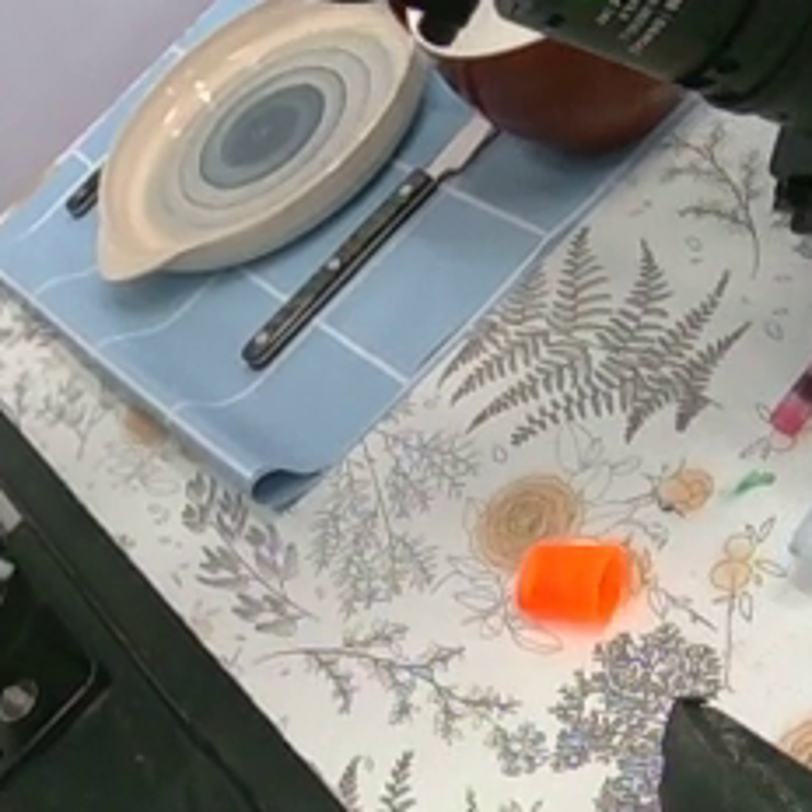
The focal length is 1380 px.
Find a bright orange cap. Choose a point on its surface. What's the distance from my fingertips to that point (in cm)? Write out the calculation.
Where the fingertips would meet: at (328, 738), depth ≈ 14.9 cm
Bright orange cap: at (575, 582), depth ≈ 44.6 cm
Forward = object depth - fingertip depth = 44.6 - 14.9 = 29.7 cm
Right of the fingertips ≈ 7.7 cm
Down from the fingertips ≈ -1.2 cm
Distance = √(forward² + right² + down²) = √(29.7² + 7.7² + (-1.2)²) = 30.7 cm
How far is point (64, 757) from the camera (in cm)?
54.5
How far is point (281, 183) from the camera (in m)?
0.655
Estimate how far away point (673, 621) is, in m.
0.433
